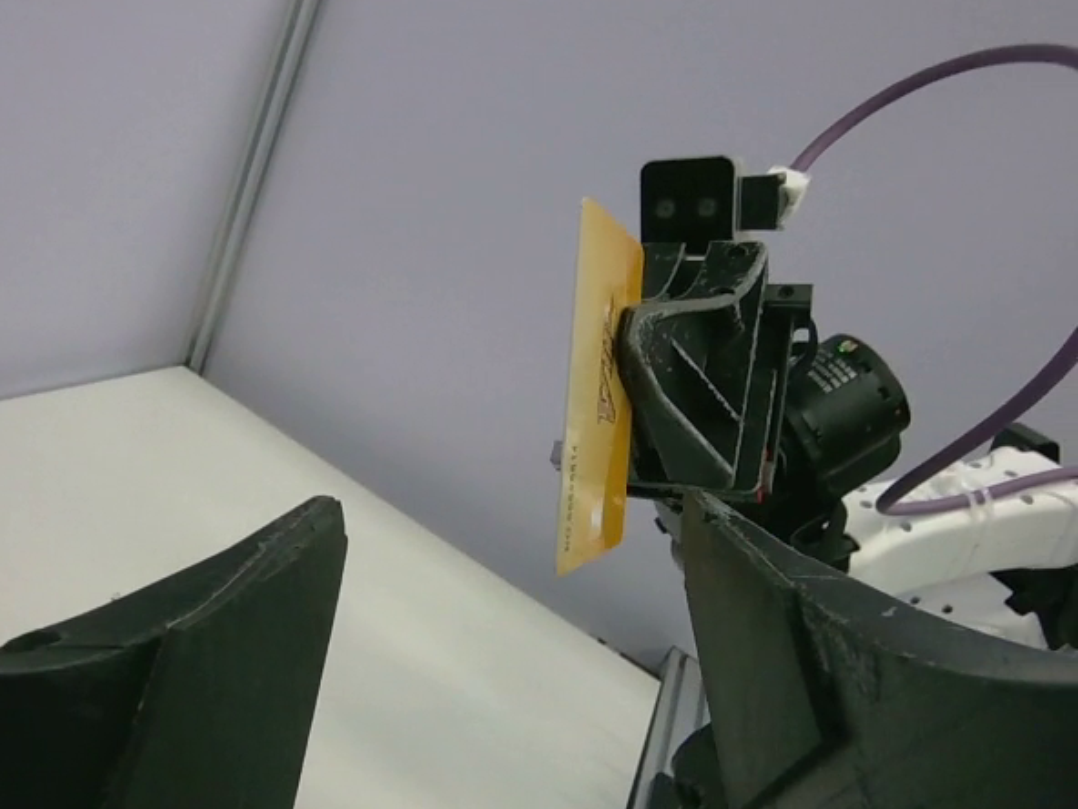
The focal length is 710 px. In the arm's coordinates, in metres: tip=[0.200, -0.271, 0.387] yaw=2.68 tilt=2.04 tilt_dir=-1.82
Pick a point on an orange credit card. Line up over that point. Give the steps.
Orange credit card: pixel (610, 261)
Where the gripper would land: below the picture
Offset right in the picture ≈ 0.007 m
Offset up in the picture ≈ 0.053 m
Picture right, in the arm's axes = (cos(yaw), sin(yaw)) = (cos(2.68), sin(2.68)) = (-0.895, 0.445)
Picture up, in the arm's axes = (-sin(yaw), cos(yaw)) = (-0.445, -0.895)
Move = offset right × picture right + offset up × picture up = 0.007 × (-0.895, 0.445) + 0.053 × (-0.445, -0.895) = (-0.030, -0.044) m
Goal = tip + move = (0.200, -0.271) + (-0.030, -0.044) = (0.170, -0.315) m
Length of the move = √((-0.030)² + (-0.044)²) = 0.053 m
Lined up to begin with (within 0.02 m)? 0.053 ≥ 0.02, so no
